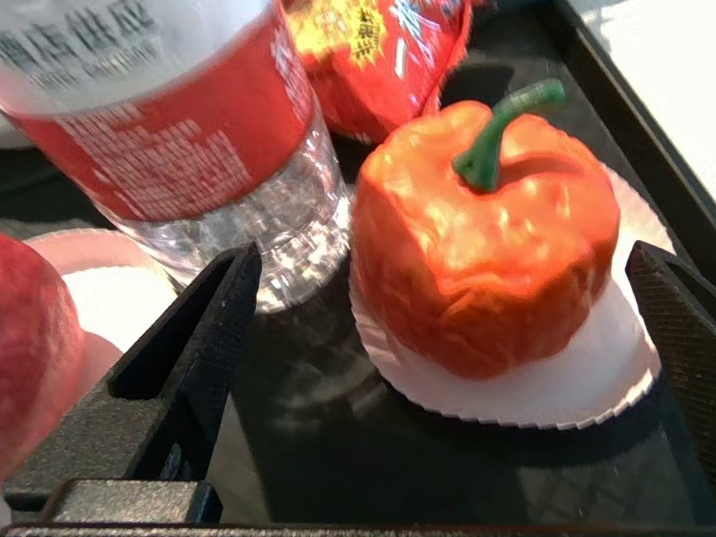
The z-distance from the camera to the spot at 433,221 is 12 centimetres.
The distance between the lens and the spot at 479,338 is 12 centimetres.
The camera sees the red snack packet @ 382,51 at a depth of 17 centimetres.
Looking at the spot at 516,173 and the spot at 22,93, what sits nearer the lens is the spot at 22,93.
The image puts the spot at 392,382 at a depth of 14 centimetres.
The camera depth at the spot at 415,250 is 12 centimetres.
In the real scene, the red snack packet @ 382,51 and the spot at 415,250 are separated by 9 centimetres, point to point.
